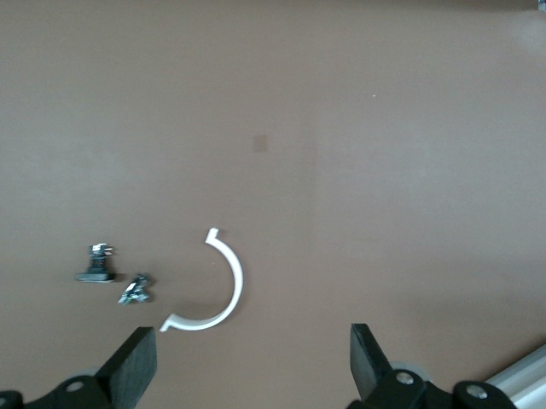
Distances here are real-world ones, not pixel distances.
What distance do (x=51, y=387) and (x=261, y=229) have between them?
0.46m

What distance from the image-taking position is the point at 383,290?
0.57 meters

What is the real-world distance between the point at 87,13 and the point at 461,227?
2.462ft

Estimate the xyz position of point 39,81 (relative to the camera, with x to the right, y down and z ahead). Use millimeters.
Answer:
(-410, -221, 570)

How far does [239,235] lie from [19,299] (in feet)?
1.32

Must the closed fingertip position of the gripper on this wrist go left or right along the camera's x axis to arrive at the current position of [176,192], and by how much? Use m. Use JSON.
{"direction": "left", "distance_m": 0.162}

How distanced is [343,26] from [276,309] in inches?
19.93

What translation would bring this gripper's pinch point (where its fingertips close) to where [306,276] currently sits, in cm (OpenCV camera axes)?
(6.4, 5.6, 41.0)

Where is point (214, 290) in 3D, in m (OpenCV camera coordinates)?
(-0.106, 0.144, 0.574)

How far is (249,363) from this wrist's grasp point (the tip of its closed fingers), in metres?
0.46

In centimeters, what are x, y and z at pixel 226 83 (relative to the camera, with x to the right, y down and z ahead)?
(-8.5, -21.7, 57.1)

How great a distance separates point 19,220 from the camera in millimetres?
571

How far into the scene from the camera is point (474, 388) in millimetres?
96

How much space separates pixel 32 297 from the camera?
57.3 centimetres

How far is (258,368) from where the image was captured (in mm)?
575

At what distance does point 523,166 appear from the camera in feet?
1.88

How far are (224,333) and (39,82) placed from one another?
1.784 ft

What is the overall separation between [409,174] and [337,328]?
29.7 centimetres

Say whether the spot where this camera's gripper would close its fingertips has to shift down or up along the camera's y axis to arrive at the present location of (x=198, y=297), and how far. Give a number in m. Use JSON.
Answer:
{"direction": "down", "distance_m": 0.094}

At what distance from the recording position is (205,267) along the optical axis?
0.57 metres

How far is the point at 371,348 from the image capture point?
12.5 cm

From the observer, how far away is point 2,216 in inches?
22.49
